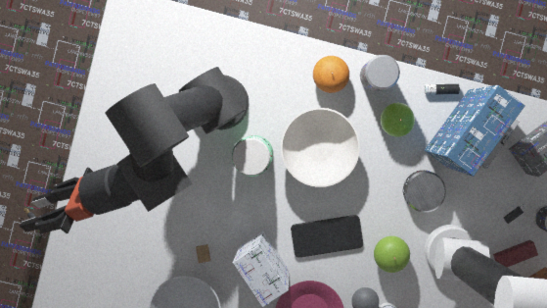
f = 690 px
Give me the range from the camera to the box @ [475, 128]. Answer in a sentence.
=> It's roughly 1.20m from the lens.
Give me the range from the camera to the surface at [82, 241]. Answer in a sentence.
=> It's roughly 1.45m from the lens.
Give me the range from the camera to the bowl @ [320, 147]. Answer in a sentence.
=> It's roughly 1.42m from the lens.
Give me the range from the camera to the surface at [463, 123]. Answer in a sentence.
=> It's roughly 1.25m from the lens.
Give me the range from the camera to the surface at [272, 214]. Answer in a sentence.
=> It's roughly 1.43m from the lens.
Give me the range from the camera to the surface at [408, 194]. Answer in a sentence.
=> It's roughly 1.39m from the lens.
In this photo, does the surface at [424, 57] lie less than 4m from the point the shot was taken from? Answer yes or no.
=> yes
